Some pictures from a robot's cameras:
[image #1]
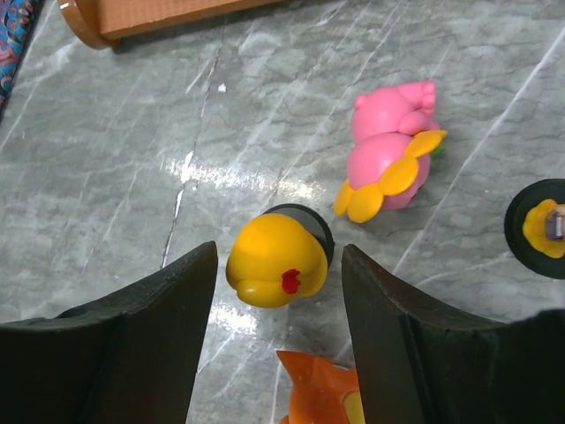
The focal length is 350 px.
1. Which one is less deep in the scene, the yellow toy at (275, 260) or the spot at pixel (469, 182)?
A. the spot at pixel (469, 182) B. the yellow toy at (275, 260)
B
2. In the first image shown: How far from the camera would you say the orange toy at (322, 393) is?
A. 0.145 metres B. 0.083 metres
A
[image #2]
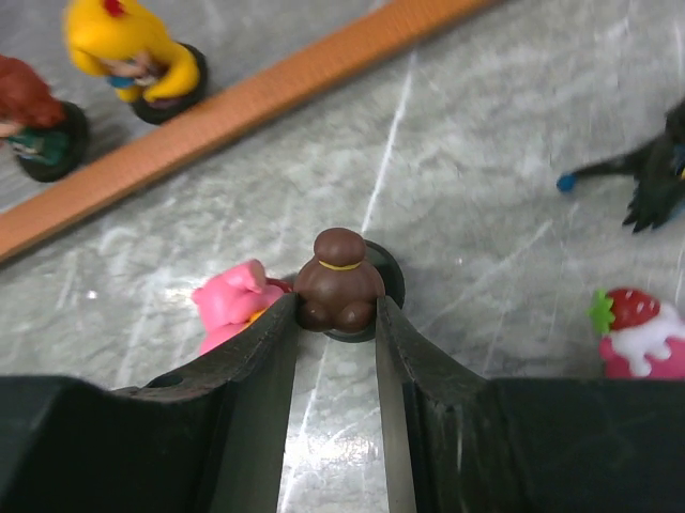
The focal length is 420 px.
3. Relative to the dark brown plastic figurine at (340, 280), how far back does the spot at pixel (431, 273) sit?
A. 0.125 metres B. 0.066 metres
B
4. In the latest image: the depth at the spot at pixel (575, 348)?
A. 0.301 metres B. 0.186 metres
B
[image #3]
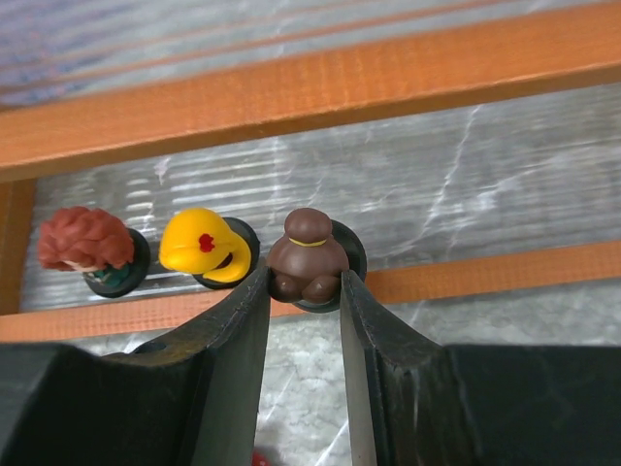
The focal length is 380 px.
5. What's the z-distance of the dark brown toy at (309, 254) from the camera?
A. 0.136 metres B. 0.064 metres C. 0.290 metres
A
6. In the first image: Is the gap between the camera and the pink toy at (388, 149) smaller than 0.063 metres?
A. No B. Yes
A
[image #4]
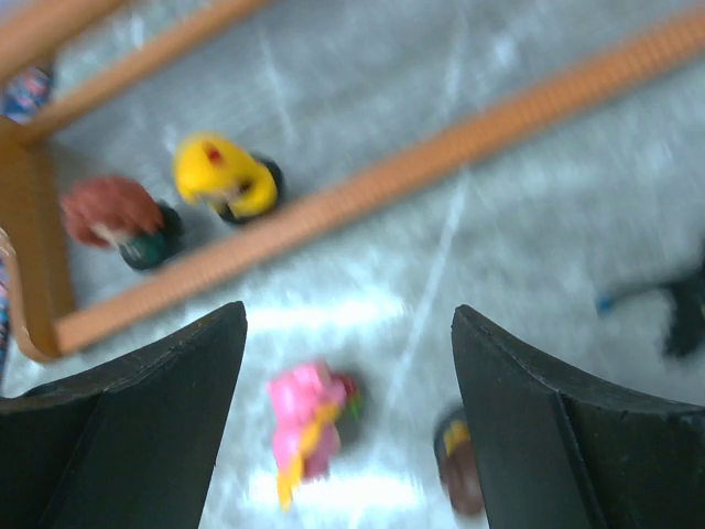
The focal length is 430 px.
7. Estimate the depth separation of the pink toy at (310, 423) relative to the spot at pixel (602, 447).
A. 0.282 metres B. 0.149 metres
B
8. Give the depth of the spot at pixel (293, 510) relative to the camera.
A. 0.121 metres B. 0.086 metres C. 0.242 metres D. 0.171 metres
C
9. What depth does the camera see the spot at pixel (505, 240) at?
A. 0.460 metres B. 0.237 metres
B
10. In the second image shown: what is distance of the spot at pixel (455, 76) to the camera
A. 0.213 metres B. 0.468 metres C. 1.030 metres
A
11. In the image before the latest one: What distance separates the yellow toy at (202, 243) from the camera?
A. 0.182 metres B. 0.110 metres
A
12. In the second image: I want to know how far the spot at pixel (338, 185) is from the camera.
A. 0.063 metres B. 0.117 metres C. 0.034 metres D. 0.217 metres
D
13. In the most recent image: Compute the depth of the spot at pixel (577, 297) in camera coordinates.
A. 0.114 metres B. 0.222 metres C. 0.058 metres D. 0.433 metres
B
